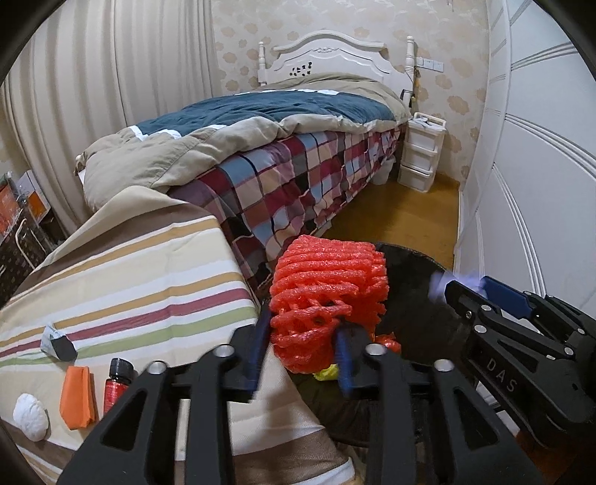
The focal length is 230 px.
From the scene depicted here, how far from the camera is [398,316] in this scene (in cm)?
30.9

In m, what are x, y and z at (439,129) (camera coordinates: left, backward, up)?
(-0.975, -1.203, 0.839)

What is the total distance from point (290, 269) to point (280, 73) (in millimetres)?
2474

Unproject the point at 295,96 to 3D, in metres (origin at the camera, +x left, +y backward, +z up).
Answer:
(0.023, -1.082, 0.868)

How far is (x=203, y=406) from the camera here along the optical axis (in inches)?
1.90

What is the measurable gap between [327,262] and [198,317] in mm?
113

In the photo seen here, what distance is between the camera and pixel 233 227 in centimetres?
47.0

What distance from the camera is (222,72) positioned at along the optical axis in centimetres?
175.4

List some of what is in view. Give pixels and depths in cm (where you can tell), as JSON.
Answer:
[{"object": "black-lined trash bin", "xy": [417, 320], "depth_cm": 28.9}, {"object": "striped table cloth", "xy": [141, 291], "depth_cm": 17.6}, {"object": "orange packet", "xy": [77, 397]}, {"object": "white paper ball", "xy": [31, 417]}, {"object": "red foam fruit net", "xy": [328, 295]}, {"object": "small red bottle", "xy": [117, 380]}]

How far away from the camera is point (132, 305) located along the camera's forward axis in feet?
0.539

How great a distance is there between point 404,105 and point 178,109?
1.916 m

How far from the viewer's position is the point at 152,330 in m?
0.148

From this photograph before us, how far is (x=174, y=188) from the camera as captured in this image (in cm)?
35.0

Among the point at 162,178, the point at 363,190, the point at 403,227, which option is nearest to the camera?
the point at 162,178

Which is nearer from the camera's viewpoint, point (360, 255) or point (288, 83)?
point (360, 255)

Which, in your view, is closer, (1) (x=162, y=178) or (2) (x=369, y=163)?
(1) (x=162, y=178)

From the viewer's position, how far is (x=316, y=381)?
0.861 ft

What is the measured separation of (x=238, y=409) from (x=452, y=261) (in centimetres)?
126.0
